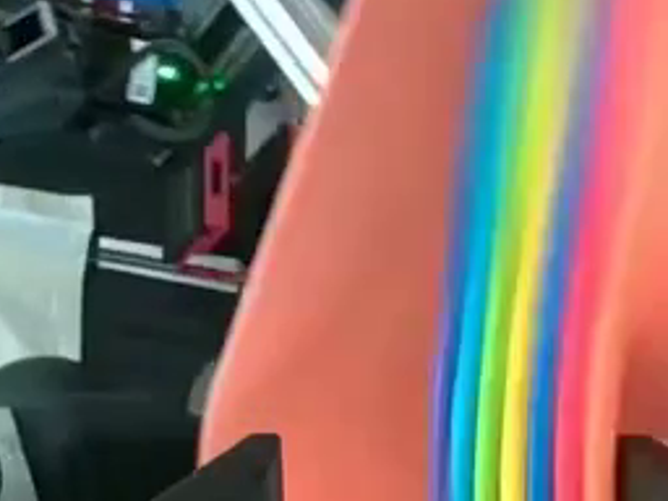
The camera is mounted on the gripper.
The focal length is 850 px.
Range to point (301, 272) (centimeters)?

The depth is 21.4 cm.

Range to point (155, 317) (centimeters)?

The depth is 264.4 cm.

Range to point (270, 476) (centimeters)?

The depth is 9.5 cm.

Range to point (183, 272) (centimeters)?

The depth is 274.0 cm.

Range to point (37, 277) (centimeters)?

The depth is 261.1 cm.

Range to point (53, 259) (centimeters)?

The depth is 269.0 cm.

